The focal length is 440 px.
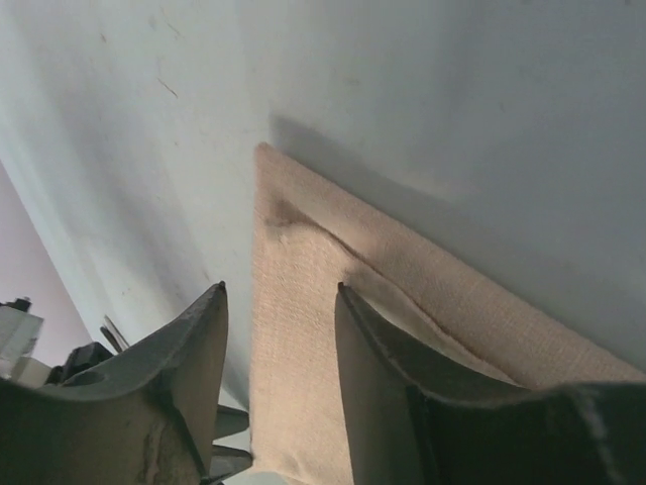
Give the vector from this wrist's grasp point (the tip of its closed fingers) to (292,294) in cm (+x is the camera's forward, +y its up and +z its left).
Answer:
(2.4, -0.4, -0.2)

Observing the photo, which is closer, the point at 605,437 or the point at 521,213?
the point at 605,437

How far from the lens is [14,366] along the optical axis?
0.680ft

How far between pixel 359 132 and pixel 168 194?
14.7 cm

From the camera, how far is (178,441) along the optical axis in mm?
71

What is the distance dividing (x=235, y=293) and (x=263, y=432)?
8.9cm

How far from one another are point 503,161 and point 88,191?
338mm

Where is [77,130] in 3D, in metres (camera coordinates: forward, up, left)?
(0.296, 0.080, 0.176)

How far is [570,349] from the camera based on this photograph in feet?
0.348

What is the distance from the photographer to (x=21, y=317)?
0.221 metres

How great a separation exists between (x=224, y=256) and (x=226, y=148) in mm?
67

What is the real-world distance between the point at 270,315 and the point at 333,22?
11.7 centimetres

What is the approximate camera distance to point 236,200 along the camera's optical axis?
190 mm

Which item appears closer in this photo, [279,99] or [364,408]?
[364,408]

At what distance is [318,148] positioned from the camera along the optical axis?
141 mm

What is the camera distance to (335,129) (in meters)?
0.132

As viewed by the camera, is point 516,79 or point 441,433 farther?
point 516,79

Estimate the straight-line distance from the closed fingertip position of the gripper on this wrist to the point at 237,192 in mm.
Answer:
58

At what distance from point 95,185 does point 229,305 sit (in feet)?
0.547

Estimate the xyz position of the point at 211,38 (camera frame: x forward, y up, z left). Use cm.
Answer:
(15.2, 7.3, 4.0)

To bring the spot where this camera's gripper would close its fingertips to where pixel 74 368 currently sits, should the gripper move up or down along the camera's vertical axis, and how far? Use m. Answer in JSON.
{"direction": "down", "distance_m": 0.061}

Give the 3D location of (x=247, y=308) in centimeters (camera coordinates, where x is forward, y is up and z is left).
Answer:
(23.2, -3.6, 4.1)

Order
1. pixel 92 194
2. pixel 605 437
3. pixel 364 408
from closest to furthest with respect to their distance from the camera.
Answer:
1. pixel 605 437
2. pixel 364 408
3. pixel 92 194

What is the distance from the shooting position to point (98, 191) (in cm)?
32.4

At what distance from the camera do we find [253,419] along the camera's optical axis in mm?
251

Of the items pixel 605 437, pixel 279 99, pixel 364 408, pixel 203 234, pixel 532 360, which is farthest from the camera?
pixel 203 234

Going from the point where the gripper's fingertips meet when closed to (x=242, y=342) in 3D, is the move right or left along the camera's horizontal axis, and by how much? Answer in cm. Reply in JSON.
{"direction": "left", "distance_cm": 3.4}
